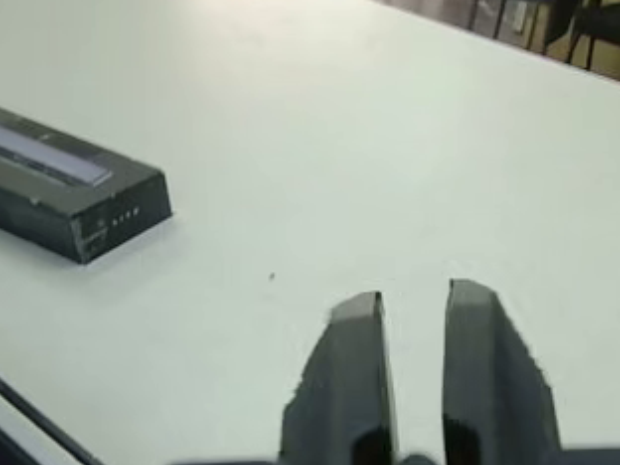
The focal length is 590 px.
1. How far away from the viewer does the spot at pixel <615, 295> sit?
It's about 28.8 centimetres away.
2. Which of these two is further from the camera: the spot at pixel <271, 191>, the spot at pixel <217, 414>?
The spot at pixel <271, 191> is deeper.
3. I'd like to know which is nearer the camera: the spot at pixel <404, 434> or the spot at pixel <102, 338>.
The spot at pixel <404, 434> is the nearer one.
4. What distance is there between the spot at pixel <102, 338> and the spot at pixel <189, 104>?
Just about 25.3 centimetres.
